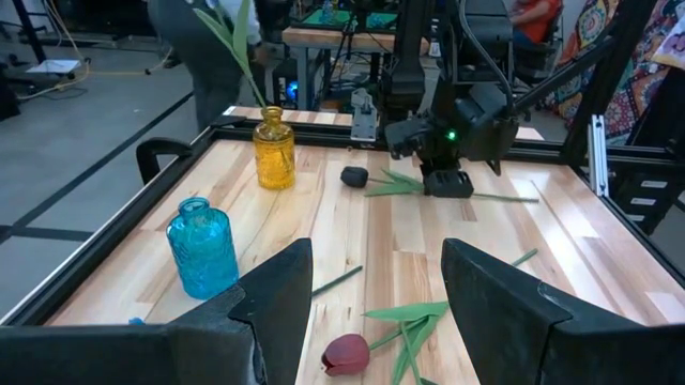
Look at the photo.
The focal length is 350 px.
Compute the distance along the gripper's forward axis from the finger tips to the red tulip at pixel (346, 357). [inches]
5.6 in.
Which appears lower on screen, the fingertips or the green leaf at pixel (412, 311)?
The green leaf at pixel (412, 311).
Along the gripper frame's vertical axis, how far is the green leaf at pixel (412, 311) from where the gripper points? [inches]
Down 7.5 in.
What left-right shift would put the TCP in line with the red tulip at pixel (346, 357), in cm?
Left 1.1 cm.
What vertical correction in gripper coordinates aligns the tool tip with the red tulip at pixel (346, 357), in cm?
Down 18.3 cm.
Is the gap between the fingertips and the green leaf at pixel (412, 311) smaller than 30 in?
Yes.
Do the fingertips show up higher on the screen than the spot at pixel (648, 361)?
Yes.
